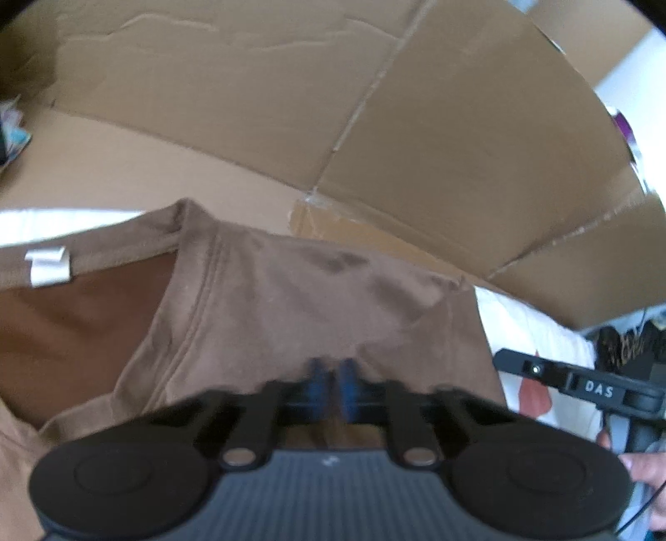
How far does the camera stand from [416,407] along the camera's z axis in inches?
3.27

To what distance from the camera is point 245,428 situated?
6.9 centimetres

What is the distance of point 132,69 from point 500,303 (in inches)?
15.33

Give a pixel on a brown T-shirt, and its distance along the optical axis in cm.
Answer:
(312, 300), 17.2 cm

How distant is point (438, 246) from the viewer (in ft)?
0.94

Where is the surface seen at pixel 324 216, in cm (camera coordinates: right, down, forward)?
(-0.5, -6.2, 25.1)

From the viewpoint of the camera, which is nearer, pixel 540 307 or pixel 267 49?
pixel 267 49

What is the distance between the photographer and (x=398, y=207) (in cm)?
25.2

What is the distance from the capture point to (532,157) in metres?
0.18

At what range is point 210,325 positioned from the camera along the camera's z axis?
5.40 inches

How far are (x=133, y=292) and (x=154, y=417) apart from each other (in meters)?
0.08

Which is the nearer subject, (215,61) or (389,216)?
(215,61)

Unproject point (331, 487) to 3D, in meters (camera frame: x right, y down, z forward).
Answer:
(0.000, 0.037, 0.050)

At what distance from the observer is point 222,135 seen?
0.21m

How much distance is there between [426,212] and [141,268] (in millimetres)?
221

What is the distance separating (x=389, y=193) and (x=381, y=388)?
184 millimetres

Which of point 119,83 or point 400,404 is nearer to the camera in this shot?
point 400,404

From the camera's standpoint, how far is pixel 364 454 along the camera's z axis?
6.0 cm
